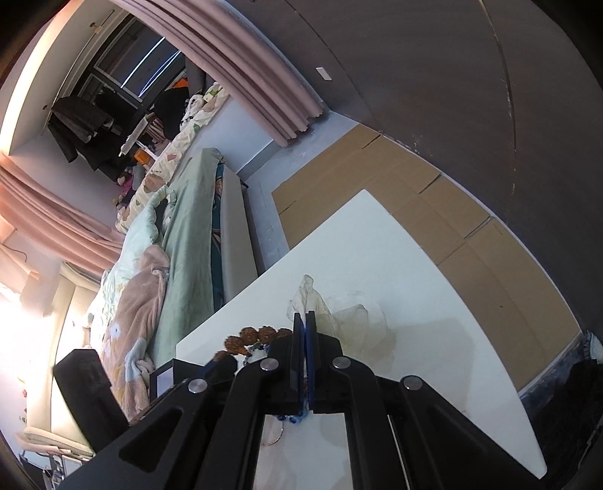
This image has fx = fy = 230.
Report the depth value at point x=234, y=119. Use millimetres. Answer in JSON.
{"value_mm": 1373}
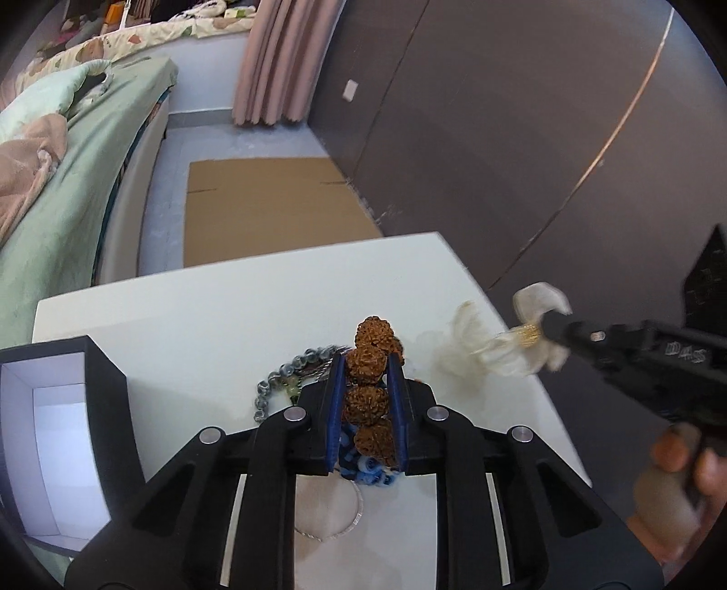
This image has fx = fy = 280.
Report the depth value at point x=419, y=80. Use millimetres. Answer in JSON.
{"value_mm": 707}
